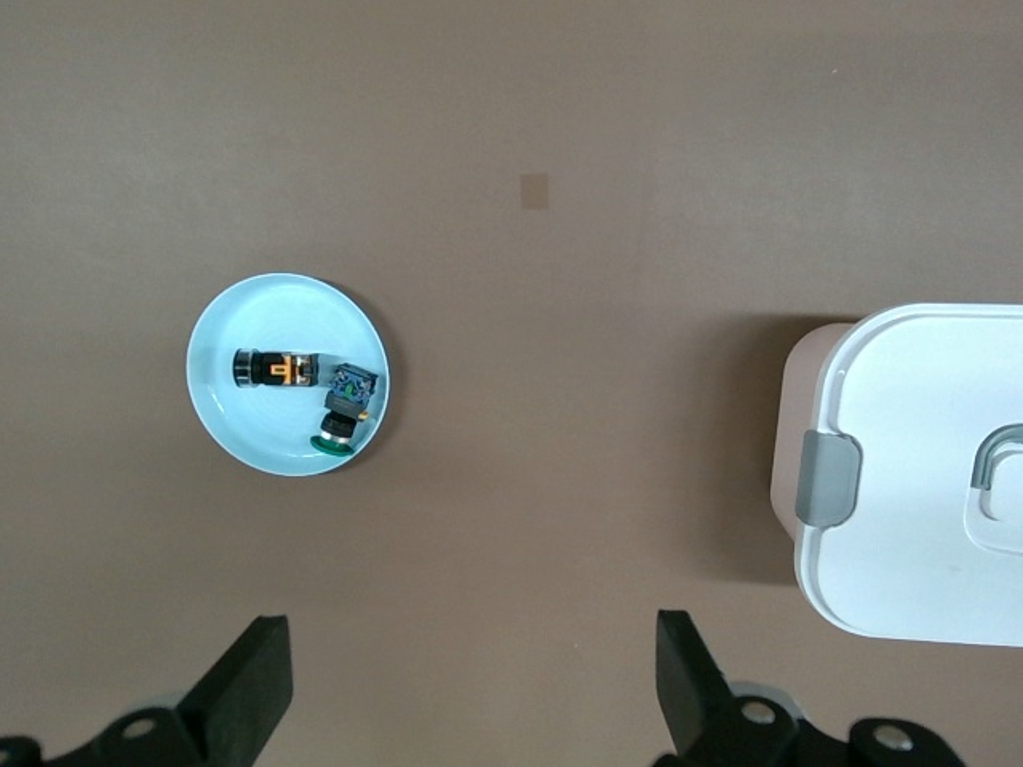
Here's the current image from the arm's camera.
- Okay, the orange switch at <280, 368> versus the white lidded box at <927, 464>: which one's closer to the camera?
- The white lidded box
- Confirm or deny: the light blue plate at <256, 432> is wider than 7.5 cm.
- Yep
- From the camera, how far is the light blue plate at <256, 432> in centimeters? No need to be exact.
- 58 cm
